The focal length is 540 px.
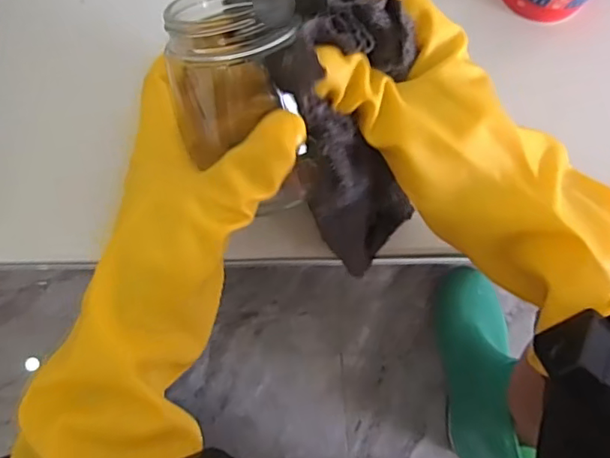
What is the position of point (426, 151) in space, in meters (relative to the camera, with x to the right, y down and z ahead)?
(0.054, -0.036, 0.246)

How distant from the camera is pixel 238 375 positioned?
0.761 meters

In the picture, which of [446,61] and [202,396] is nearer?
[446,61]

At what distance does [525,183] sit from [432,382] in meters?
0.564

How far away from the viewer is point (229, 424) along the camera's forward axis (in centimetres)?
75.2

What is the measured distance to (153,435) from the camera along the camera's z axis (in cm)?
24.3

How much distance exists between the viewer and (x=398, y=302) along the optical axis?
30.78 inches

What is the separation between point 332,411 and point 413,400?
0.107 m

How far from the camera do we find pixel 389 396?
769mm

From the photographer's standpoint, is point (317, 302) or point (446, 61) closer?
point (446, 61)

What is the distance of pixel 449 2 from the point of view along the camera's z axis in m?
0.481

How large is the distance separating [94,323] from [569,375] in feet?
0.666

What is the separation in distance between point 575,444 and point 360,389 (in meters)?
0.410

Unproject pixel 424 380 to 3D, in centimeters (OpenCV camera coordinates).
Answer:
(15.4, 19.2, 77.2)

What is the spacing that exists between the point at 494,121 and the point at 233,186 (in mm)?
120

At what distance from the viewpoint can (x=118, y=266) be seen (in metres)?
0.241

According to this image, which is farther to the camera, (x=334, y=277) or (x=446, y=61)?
(x=334, y=277)

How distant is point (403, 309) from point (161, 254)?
585 millimetres

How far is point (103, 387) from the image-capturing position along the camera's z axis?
235 millimetres

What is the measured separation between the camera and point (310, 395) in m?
0.772

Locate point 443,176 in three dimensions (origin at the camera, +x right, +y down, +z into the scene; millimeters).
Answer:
(62, -25, 252)
